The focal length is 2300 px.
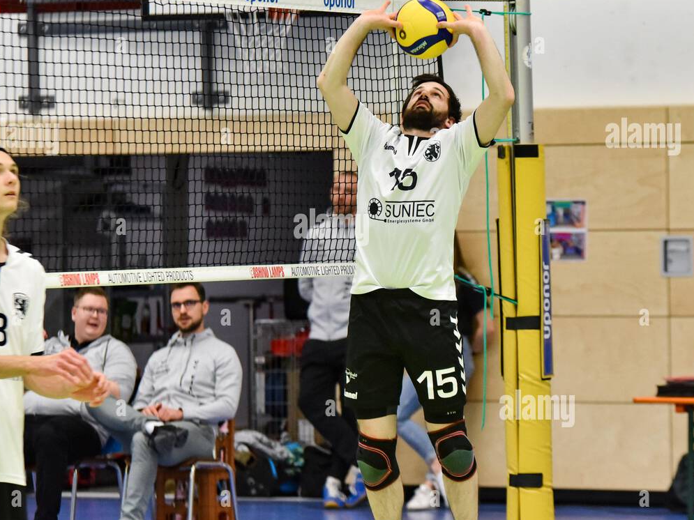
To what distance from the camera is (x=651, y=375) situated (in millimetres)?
17939

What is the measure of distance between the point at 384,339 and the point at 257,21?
26.5 feet

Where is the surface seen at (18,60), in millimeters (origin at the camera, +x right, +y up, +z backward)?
(-2490, 1509, -17405)

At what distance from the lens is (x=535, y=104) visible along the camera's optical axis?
18292 mm

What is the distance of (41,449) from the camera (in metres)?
13.4

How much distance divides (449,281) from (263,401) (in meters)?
9.20

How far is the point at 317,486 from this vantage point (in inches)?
731

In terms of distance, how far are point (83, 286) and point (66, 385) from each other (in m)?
3.61

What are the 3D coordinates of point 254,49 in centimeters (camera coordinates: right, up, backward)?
(-70, 160, -1751)

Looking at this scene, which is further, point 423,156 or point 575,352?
point 575,352

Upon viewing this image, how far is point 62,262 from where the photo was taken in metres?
20.9

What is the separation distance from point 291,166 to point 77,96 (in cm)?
319

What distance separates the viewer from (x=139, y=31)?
18.3 m

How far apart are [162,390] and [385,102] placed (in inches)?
94.0

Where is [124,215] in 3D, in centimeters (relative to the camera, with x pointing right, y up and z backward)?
(-203, 41, -2096)

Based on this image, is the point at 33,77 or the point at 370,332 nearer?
the point at 370,332

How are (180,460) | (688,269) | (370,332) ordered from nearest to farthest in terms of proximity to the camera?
(370,332) < (180,460) < (688,269)

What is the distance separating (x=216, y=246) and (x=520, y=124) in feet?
28.2

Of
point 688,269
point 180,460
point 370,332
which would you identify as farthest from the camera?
point 688,269

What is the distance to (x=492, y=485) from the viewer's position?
18.0 metres

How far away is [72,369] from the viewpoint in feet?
26.2

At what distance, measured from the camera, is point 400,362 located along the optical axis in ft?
34.4

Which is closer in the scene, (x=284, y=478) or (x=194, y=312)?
(x=194, y=312)
